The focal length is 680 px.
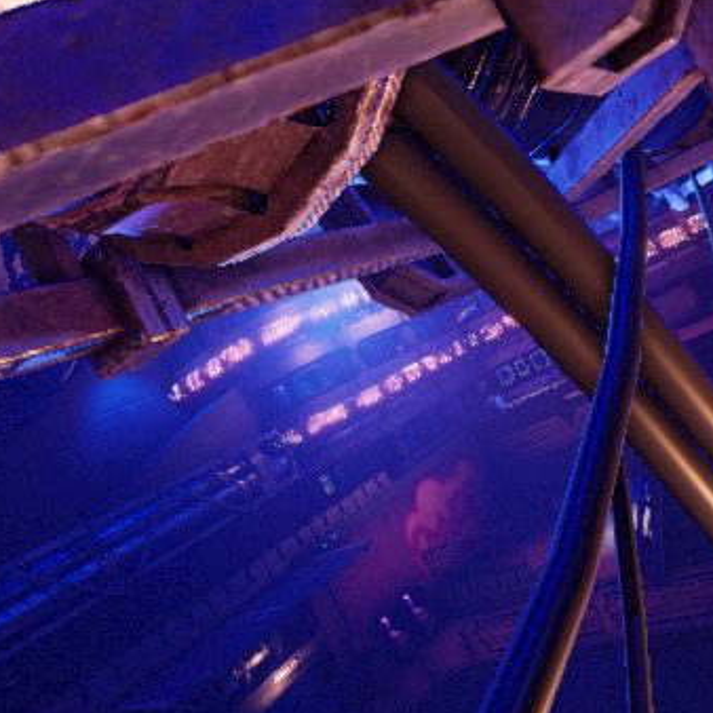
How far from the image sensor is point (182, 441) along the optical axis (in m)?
30.5

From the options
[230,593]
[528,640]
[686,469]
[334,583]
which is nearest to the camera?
[528,640]

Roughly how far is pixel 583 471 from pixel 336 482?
105 feet

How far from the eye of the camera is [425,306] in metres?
4.85

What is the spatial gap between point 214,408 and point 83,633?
37.3 feet

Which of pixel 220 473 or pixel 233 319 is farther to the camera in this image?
pixel 233 319

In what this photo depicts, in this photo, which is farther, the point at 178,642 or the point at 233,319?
the point at 233,319

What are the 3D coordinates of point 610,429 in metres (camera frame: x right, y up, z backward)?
(0.57, -0.16, -1.45)

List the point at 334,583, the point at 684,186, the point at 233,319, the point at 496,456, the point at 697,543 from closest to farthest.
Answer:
the point at 684,186
the point at 697,543
the point at 334,583
the point at 233,319
the point at 496,456

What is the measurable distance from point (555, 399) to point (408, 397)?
762 cm

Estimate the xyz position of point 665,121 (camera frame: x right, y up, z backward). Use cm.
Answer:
(211, 161, -426)

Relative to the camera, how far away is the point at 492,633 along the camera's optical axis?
83.2ft

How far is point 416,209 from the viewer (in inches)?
79.0

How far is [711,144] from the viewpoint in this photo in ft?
14.0

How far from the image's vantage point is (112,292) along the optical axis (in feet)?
7.43

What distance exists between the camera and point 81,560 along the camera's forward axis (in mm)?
21838

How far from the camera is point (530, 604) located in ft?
3.70

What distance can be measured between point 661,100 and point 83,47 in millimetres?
1528

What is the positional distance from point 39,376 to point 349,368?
13.2 metres

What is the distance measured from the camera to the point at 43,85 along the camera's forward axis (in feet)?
2.14

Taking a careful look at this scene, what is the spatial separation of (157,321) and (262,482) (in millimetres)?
24204

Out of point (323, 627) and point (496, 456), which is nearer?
point (323, 627)

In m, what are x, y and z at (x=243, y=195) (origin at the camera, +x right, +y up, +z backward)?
(-0.28, 0.42, -1.80)
